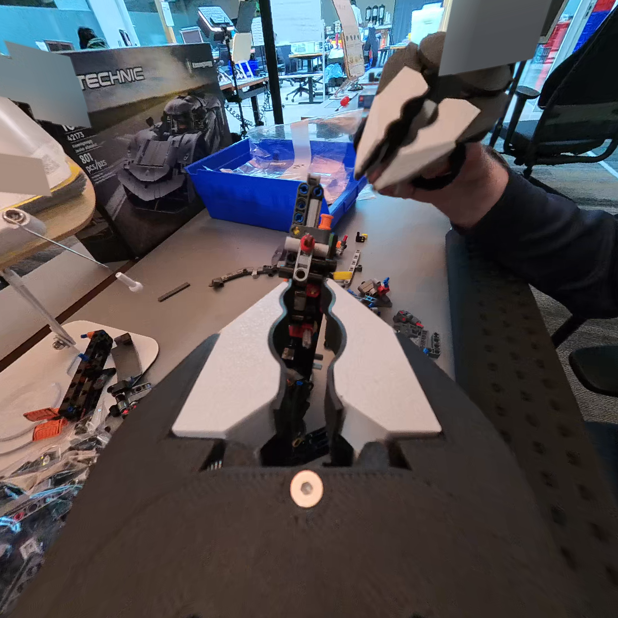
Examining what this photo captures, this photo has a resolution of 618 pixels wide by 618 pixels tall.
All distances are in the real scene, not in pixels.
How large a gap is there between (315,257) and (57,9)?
25.533 feet

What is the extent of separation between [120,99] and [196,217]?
0.702 feet

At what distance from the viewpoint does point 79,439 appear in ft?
0.73

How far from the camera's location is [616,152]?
2461mm

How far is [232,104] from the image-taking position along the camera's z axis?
317.9 cm

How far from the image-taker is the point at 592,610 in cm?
14.4

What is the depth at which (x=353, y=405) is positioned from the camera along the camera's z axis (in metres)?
0.07

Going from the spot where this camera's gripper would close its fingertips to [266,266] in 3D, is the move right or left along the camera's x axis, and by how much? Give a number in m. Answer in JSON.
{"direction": "left", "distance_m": 0.066}

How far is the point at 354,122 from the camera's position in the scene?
497 mm

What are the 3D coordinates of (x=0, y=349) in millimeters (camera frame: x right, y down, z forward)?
(-400, 52, 336)

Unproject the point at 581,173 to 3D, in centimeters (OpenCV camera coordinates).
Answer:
(233.3, -116.6, 222.3)

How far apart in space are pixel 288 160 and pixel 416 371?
622 millimetres

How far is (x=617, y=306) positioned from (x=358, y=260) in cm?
31.3

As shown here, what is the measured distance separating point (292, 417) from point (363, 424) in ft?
0.39

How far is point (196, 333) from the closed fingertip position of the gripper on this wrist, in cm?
23.6

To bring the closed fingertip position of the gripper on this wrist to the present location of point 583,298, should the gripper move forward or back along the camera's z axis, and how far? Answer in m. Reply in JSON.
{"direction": "forward", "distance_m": 0.162}

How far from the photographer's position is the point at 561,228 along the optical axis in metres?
0.28

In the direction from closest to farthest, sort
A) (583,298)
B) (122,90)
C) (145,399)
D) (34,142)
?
1. (145,399)
2. (34,142)
3. (583,298)
4. (122,90)

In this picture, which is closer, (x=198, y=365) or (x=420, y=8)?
(x=198, y=365)

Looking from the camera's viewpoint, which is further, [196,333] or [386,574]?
[196,333]

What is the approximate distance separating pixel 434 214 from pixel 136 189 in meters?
0.54

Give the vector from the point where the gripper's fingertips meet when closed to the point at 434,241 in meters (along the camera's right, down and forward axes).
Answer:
(0.213, -0.098, 0.287)

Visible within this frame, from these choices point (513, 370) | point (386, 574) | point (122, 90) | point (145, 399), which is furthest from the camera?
point (122, 90)

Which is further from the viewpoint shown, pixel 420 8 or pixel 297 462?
pixel 420 8

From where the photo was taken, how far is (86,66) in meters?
0.34

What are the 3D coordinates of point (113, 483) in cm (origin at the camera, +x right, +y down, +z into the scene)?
(-4.1, 3.6, 5.4)

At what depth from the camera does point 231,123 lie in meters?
3.19
